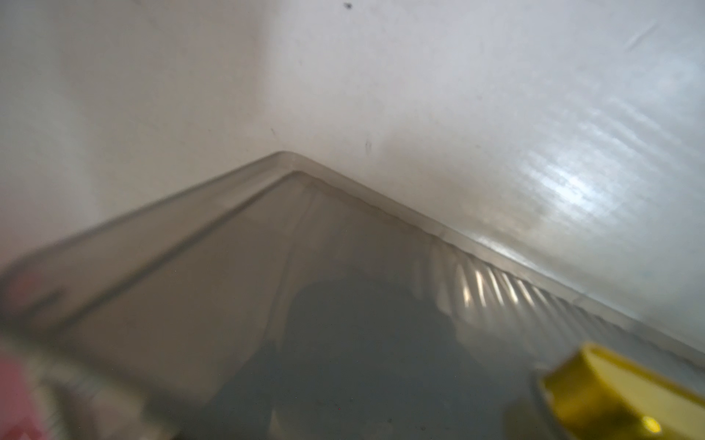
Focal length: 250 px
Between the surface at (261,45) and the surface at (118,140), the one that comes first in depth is the surface at (261,45).
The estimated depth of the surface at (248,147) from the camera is 9.0 centimetres.
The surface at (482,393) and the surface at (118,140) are 15.3 centimetres apart.
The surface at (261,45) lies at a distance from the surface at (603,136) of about 9.9 centimetres.
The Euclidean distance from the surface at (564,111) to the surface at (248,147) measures 9.7 centimetres.
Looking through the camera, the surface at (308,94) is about 7.8 centimetres away.
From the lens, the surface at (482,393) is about 6.3 centimetres away.
